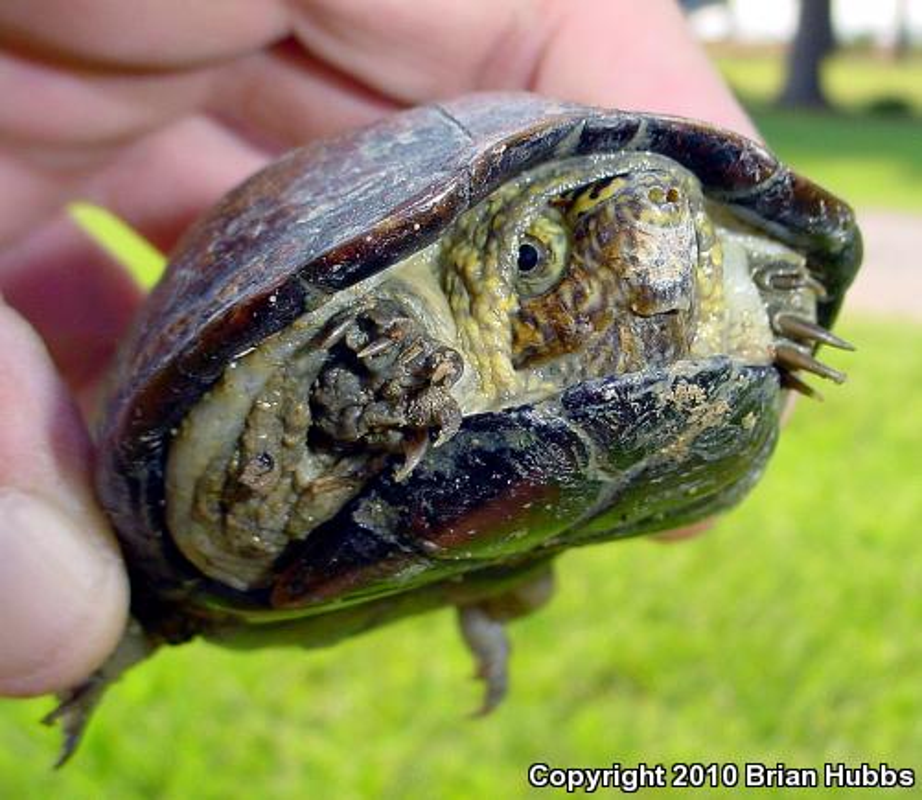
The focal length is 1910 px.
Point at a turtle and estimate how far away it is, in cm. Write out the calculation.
Location: (457, 370)
Endpoints: (115, 525), (838, 199)
Apparent size = √((838 - 115)² + (525 - 199)²) = 793 px
Actual size ≈ 7.0 cm
Depth = focal length · actual size / apparent size = 1910 · 7.0 / 793 = 16.9 cm
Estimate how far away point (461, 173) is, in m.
0.159
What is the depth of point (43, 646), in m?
0.183
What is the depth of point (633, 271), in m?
0.162
